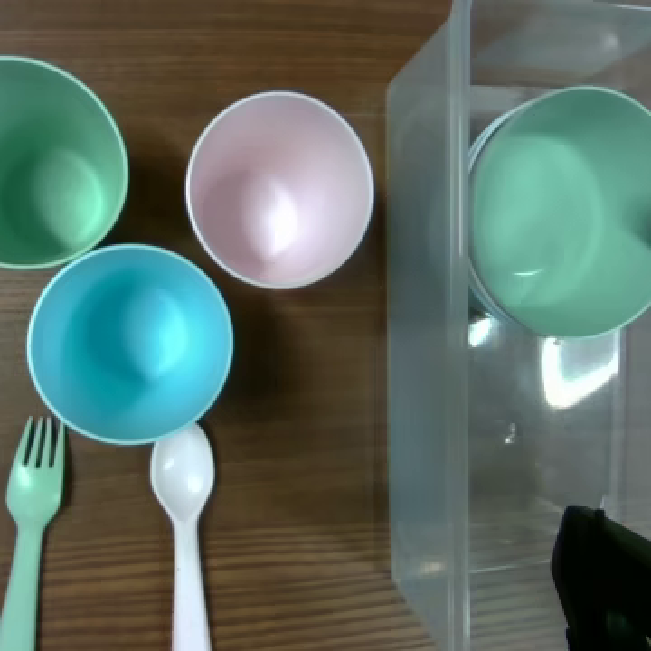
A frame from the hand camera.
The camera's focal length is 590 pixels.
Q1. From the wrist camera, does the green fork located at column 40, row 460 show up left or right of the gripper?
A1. left

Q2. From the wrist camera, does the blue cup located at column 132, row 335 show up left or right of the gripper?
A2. left

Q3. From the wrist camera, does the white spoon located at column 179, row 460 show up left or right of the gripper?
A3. left

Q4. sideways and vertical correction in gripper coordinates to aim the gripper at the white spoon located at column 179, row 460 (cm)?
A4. left by 5.0, down by 12.5

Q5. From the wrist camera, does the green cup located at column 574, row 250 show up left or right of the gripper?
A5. right

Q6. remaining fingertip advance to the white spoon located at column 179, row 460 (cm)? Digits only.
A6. 17.4

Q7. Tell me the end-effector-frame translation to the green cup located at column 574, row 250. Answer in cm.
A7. right by 16.9, down by 3.5, forward by 24.7

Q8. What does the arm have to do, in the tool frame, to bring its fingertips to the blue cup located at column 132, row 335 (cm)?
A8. left by 7.3, down by 6.4, forward by 19.7

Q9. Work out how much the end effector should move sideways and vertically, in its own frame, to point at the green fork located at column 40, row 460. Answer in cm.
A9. left by 11.8, down by 11.7

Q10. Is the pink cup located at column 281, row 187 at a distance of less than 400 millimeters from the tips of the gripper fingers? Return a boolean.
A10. True

